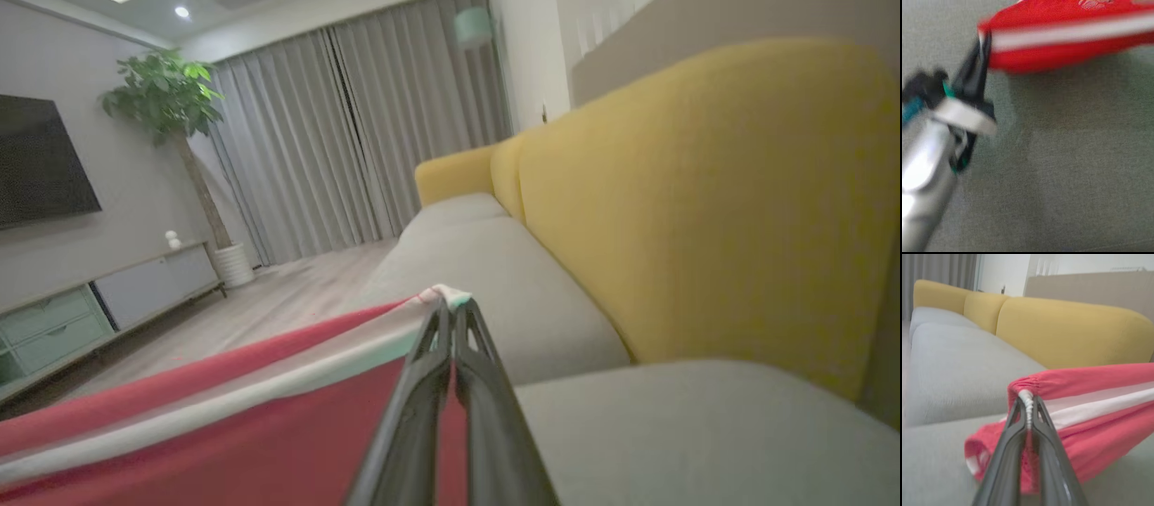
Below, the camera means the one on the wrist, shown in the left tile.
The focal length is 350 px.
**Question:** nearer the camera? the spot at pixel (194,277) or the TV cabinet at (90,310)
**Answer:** The TV cabinet at (90,310).

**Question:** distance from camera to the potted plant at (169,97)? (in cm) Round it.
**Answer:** 254 cm.

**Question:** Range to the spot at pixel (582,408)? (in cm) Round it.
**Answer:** 33 cm.

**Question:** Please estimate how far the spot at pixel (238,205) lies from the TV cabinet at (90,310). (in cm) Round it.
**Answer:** 208 cm.

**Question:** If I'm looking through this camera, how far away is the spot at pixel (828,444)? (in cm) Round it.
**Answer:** 24 cm.

